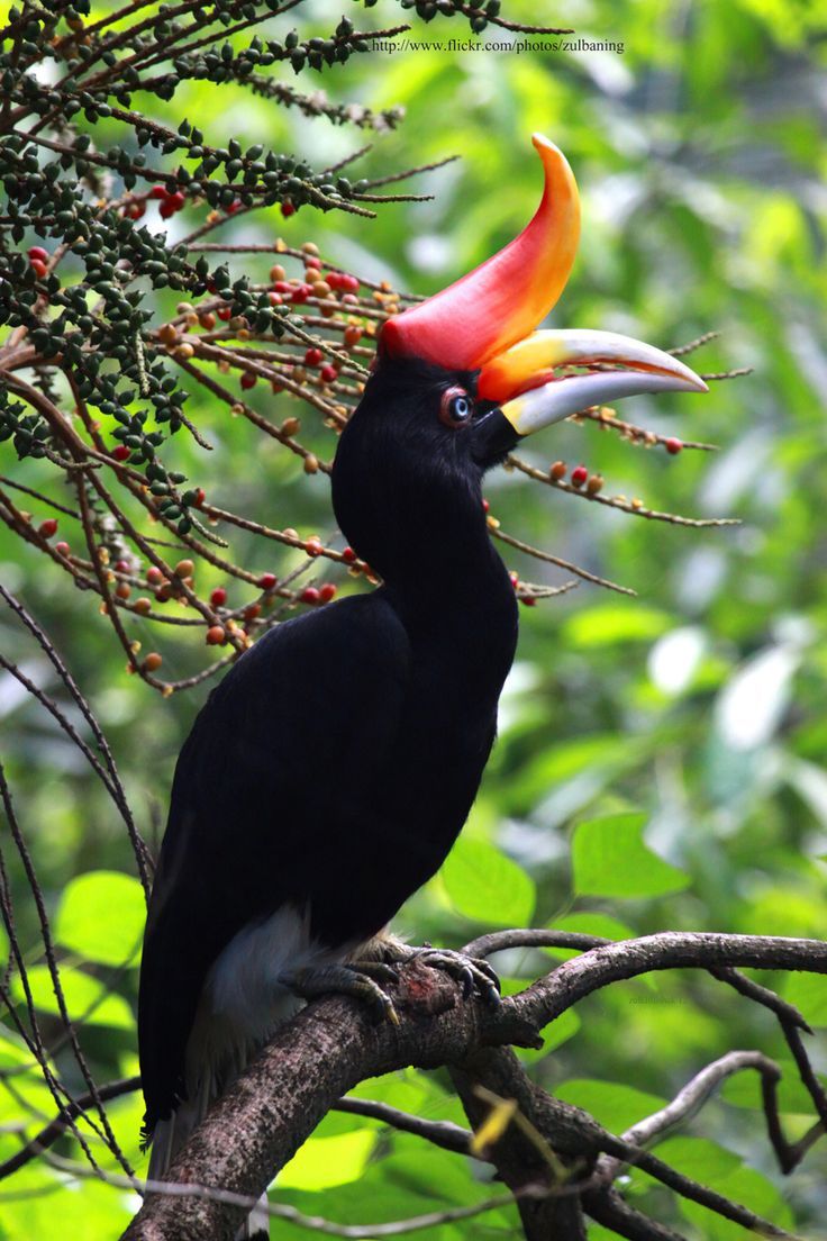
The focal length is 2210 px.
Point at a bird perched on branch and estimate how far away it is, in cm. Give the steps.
Location: (370, 687)
Endpoints: (154, 1170), (571, 173)
Size in pixels = sqrt((571 - 154)^2 + (1170 - 173)^2) = 1081 px
Actual size: about 84.0 cm
Distance = focal length * actual size / size in pixels = 2210 * 84.0 / 1081 = 171.7 cm
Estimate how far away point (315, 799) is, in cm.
169.3
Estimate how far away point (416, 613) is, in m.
1.729
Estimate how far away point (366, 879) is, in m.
1.706
